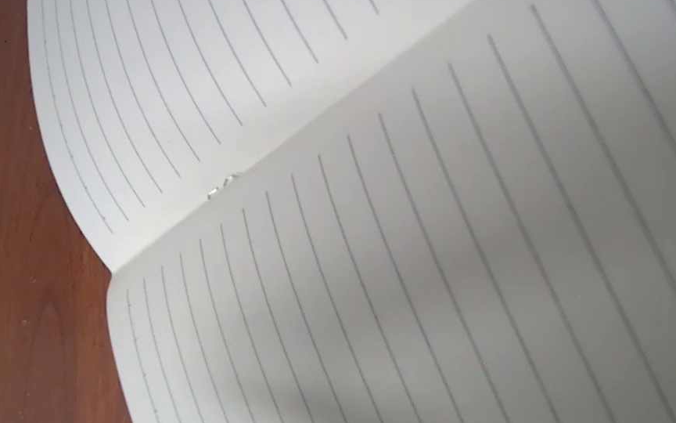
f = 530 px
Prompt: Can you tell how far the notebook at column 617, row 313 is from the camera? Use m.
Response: 0.091 meters, roughly.

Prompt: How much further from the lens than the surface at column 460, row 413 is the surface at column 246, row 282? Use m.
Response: 0.026 meters farther.

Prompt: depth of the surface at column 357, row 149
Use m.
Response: About 0.116 meters from the camera.

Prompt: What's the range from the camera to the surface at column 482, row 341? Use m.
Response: Around 0.100 meters.

